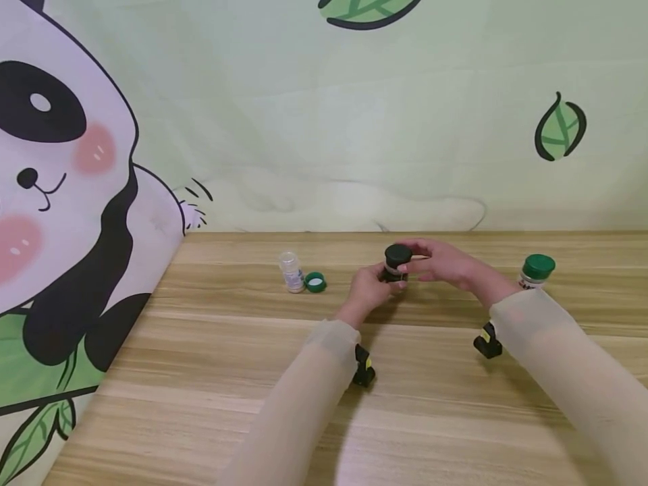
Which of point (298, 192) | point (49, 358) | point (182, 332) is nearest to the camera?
point (49, 358)

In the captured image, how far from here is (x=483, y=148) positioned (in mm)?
574

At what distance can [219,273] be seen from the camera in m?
0.712

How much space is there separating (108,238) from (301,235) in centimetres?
38.4

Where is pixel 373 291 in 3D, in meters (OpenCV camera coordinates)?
(0.073, 0.080, 0.532)

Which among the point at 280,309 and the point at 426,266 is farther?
the point at 280,309

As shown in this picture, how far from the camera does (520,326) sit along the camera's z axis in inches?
16.47

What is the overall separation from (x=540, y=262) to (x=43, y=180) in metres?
0.709

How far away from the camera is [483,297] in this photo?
1.573ft

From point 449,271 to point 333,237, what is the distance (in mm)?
310

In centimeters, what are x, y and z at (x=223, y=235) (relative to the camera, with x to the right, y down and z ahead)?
(-23.7, -1.8, 80.3)

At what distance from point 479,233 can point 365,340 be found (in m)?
0.337

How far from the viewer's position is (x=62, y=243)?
46.0cm

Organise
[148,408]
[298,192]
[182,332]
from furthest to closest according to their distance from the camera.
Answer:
[298,192] → [182,332] → [148,408]

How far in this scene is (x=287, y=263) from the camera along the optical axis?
59.3 cm

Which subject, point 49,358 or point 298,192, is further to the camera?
point 298,192

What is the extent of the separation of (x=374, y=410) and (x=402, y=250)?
0.850 feet

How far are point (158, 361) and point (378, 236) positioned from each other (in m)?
0.495

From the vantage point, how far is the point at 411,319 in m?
0.595

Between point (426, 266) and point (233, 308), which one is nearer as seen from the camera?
point (426, 266)

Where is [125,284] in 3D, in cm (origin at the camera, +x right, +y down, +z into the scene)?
(-35.6, 8.4, 59.8)

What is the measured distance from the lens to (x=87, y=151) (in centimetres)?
50.7

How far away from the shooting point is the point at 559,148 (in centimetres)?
56.6
